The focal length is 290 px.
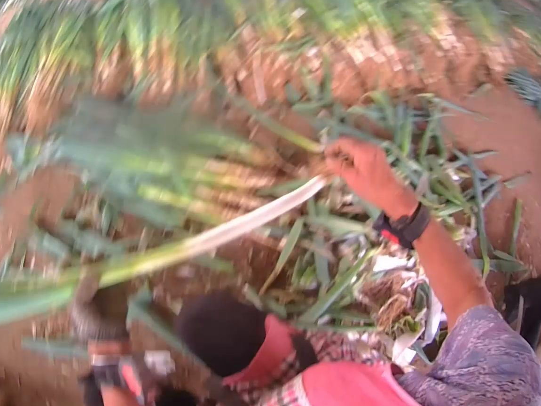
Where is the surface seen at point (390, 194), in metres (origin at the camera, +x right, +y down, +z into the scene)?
(0.163, -0.007, 0.367)

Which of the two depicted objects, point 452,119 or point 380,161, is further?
point 452,119

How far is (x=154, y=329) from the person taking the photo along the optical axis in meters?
0.71

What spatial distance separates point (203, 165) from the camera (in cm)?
89.3

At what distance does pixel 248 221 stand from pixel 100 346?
0.28 meters

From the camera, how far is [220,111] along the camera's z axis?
3.508ft

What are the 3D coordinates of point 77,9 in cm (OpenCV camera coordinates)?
(-101.7, -103.8, 103.7)

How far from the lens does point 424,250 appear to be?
356 millimetres

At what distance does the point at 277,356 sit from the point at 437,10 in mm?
1939

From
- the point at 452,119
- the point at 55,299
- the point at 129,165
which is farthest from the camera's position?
the point at 452,119

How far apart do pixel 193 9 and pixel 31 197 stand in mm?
1178

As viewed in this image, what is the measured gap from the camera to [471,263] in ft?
1.05

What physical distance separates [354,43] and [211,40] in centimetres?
69.9

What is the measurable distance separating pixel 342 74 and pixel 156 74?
0.81m

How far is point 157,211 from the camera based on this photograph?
868mm

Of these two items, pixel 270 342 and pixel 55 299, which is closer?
pixel 55 299

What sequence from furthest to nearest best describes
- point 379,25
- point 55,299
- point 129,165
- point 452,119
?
point 379,25
point 452,119
point 129,165
point 55,299

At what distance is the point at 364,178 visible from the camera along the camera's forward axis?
378 millimetres

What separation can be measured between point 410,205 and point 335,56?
1047 mm

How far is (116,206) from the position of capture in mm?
865

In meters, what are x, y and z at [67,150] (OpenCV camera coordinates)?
(-0.796, -0.188, 0.919)

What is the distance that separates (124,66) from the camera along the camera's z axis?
1014 millimetres
